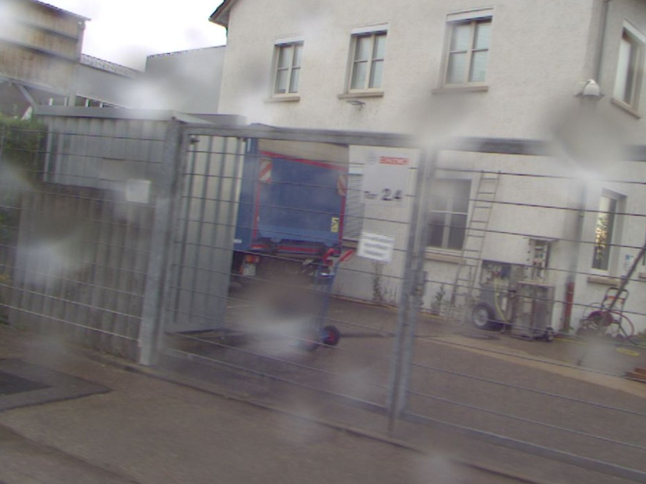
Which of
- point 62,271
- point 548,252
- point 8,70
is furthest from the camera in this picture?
point 8,70

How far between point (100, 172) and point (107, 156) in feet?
0.86

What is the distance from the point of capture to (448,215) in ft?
47.9

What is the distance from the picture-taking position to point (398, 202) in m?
5.37

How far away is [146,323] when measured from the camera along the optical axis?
6.75 meters

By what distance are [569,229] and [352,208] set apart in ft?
17.7

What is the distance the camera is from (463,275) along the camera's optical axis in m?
14.0

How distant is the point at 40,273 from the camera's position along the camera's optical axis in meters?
7.78

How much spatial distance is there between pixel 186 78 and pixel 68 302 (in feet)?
97.8

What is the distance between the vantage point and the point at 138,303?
6968mm

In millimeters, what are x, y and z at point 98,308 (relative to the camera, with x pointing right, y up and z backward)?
(-2166, -633, -7238)

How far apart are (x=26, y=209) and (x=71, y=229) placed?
0.76 meters

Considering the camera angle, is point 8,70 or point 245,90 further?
point 245,90

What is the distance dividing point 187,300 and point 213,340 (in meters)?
1.01

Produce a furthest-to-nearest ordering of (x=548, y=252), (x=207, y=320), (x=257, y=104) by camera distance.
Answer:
(x=257, y=104) → (x=548, y=252) → (x=207, y=320)

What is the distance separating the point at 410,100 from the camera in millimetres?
15386

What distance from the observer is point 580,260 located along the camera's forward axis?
13.0 metres

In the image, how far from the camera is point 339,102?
55.8ft

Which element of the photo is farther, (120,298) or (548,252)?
(548,252)

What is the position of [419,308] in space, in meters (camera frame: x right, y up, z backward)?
(0.71, -0.46, -5.17)

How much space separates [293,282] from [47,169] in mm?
6332

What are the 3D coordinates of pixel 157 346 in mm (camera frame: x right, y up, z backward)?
(-1480, -908, -6661)
